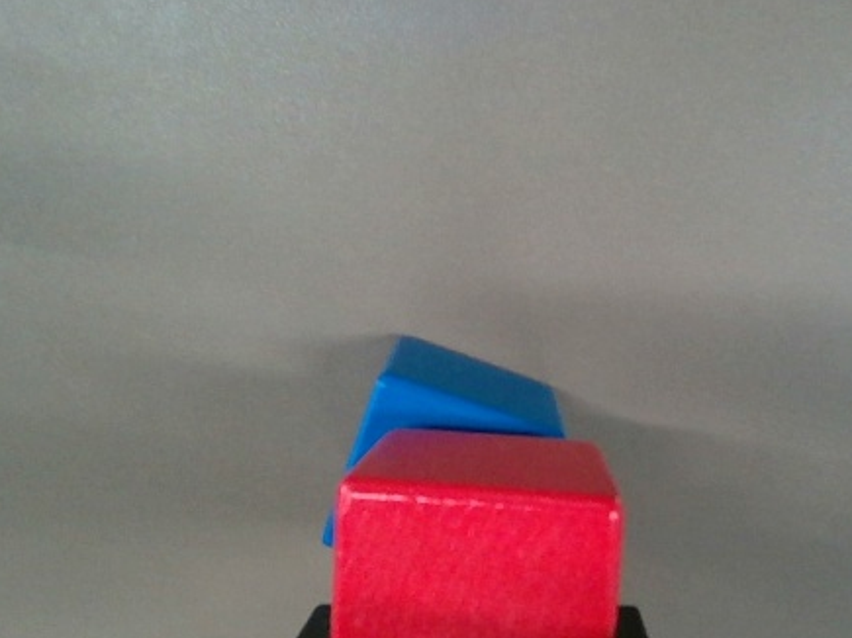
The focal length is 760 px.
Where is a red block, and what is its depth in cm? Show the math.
Position in the image: (473, 586)
Edge pixels: (334, 583), (617, 603)
Span in the image = √((617 − 334)² + (603 − 583)²) = 284 px
Real span ≈ 5.0 cm
Distance = focal length × real span / span in the image = 760 × 5.0 / 284 = 13.4 cm
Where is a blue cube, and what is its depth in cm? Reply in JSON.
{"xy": [451, 410], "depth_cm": 18.6}
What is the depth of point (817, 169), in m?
0.219
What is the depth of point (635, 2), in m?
0.206
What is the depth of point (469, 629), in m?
0.135
